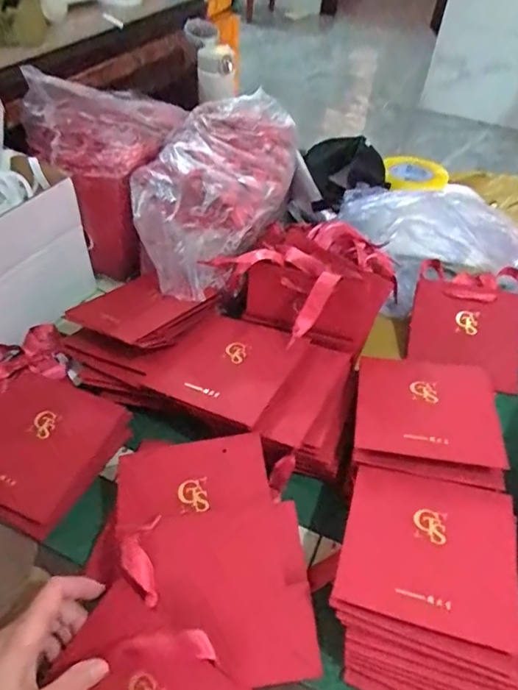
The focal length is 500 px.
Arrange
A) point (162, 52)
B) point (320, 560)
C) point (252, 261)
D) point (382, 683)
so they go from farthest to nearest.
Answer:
point (162, 52), point (252, 261), point (320, 560), point (382, 683)

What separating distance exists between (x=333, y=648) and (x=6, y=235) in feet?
1.678

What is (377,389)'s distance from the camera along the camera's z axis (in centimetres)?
52.5

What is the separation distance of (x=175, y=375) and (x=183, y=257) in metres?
0.132

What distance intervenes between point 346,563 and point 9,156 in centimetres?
59.0

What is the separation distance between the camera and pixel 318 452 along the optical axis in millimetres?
490

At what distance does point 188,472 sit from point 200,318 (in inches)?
7.63

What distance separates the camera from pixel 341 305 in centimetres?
54.8

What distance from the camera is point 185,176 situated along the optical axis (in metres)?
0.594

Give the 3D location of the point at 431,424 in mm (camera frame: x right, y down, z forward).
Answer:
(171, 78, 498)

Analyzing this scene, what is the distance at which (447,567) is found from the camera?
0.416 metres

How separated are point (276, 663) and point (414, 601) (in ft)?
0.395

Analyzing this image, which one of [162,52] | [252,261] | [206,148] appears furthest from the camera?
[162,52]

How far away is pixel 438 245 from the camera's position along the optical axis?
74.8 centimetres

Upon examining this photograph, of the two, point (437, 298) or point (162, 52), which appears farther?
point (162, 52)

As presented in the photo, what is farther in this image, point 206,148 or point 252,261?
point 206,148

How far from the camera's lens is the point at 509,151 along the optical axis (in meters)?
2.084

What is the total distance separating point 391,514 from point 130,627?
0.236 metres

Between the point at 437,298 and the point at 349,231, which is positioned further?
the point at 437,298

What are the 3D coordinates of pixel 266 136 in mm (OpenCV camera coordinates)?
(10, -277, 667)

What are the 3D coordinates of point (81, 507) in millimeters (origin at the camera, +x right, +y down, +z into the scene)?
(-175, 161, 495)

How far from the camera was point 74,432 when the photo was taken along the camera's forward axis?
53.0 cm

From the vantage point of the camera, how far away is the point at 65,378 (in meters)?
0.607
